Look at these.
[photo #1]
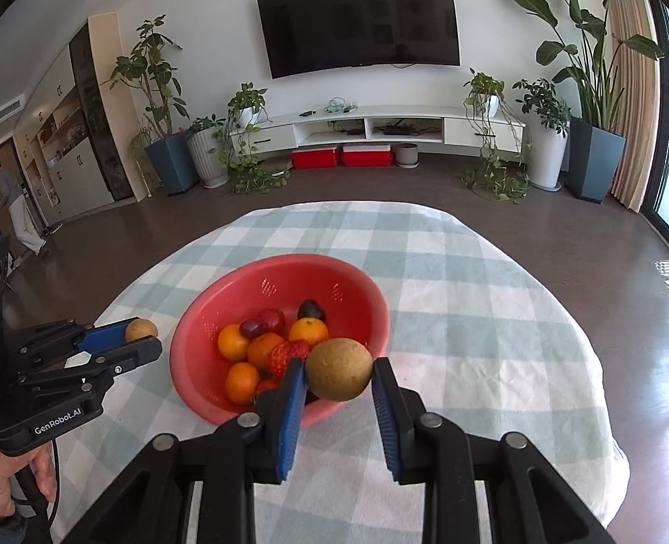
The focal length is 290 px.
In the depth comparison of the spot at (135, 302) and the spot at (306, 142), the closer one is the spot at (135, 302).
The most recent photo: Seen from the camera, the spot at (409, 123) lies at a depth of 183 centimetres.
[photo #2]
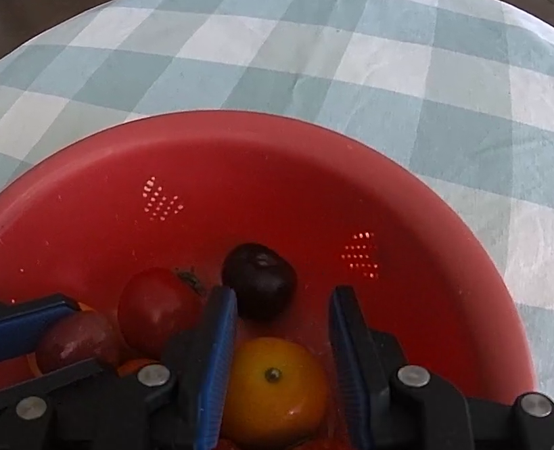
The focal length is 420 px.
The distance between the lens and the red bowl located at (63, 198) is 14 centimetres.
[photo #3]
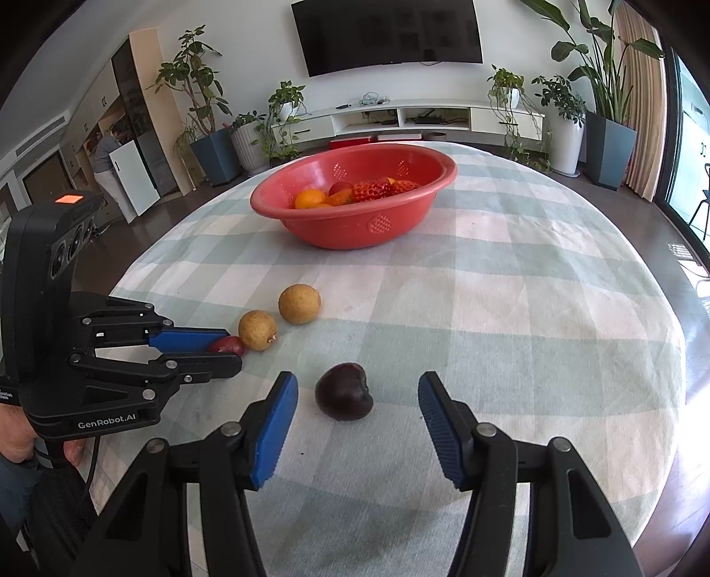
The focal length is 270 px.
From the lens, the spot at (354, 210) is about 17 centimetres away.
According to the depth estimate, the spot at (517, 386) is 13 centimetres from the camera.
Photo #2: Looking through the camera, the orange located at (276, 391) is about 11 centimetres away.
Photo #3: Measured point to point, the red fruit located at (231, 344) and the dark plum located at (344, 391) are 9 centimetres apart.
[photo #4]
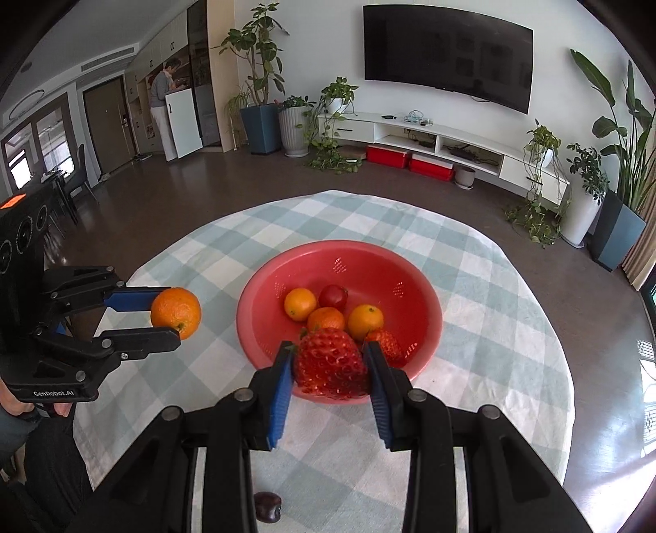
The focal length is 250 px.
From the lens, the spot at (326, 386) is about 10 centimetres away.
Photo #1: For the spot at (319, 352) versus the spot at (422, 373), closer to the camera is the spot at (319, 352).
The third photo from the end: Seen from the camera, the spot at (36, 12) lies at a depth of 139 centimetres.
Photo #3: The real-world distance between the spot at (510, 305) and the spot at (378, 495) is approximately 14 centimetres.
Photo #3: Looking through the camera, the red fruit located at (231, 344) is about 17 centimetres away.
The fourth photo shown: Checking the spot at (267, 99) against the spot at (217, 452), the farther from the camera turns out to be the spot at (267, 99).
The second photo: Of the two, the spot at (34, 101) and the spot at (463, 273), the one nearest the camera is the spot at (463, 273).
